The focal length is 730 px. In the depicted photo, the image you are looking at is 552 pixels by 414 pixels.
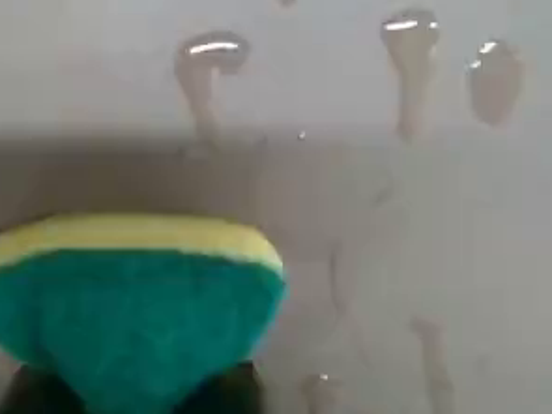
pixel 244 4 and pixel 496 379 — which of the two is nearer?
pixel 244 4

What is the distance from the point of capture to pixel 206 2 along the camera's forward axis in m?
0.16

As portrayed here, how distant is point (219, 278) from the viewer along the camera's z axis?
135 mm

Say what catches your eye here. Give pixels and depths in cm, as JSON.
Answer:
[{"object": "sponge", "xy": [126, 298], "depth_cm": 13.1}]

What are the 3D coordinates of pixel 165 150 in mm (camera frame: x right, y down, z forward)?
(-25, -13, 162)

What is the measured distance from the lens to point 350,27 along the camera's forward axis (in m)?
0.16

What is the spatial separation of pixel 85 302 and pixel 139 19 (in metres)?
0.06

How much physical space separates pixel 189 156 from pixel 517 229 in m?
0.08

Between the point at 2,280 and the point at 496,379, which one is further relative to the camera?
the point at 496,379

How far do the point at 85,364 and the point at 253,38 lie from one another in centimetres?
7.8

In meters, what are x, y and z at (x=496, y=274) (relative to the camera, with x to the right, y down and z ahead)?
(0.051, 0.016, 0.179)

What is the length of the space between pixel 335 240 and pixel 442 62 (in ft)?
0.15

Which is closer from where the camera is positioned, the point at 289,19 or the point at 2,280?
the point at 2,280

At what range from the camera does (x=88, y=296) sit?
0.13 m

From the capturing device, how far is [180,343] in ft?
0.44

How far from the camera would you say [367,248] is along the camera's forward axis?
0.17 metres

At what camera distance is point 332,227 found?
0.17 m

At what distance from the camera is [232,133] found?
0.16 metres
